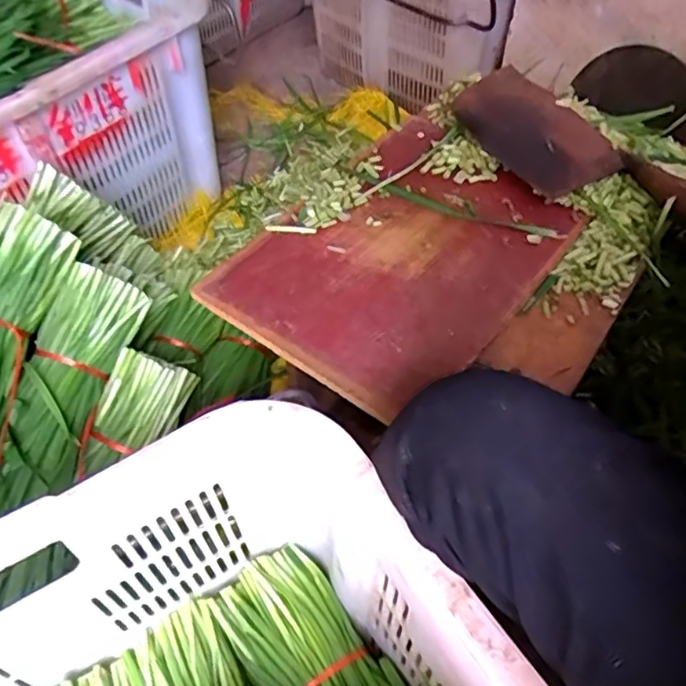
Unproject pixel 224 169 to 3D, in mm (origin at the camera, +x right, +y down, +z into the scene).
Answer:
(-208, -304, 1080)

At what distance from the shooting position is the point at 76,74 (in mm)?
698

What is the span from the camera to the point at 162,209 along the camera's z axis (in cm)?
94.1

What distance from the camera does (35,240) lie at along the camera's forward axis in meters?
0.596

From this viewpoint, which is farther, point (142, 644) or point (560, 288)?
point (560, 288)

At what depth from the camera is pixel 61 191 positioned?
2.374ft

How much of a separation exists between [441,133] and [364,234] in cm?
19.6

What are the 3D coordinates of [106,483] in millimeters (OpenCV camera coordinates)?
(-153, 91, 397)

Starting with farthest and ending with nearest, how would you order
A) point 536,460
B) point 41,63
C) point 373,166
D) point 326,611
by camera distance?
point 41,63
point 373,166
point 326,611
point 536,460

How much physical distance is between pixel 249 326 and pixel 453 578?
0.926ft

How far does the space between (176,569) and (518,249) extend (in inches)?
16.43

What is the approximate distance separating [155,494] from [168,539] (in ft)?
0.191

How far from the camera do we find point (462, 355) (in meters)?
0.526

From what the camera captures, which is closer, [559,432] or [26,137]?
[559,432]

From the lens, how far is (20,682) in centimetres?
45.8

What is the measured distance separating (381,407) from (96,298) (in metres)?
0.329

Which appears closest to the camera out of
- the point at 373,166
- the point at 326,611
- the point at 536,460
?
the point at 536,460

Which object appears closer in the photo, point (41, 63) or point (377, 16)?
point (41, 63)

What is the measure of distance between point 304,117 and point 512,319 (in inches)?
30.21

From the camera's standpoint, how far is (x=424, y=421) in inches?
12.83

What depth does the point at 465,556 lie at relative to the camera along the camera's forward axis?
328mm

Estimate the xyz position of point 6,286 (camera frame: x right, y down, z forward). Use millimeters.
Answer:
(-322, -55, 589)

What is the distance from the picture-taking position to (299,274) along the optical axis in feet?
1.888
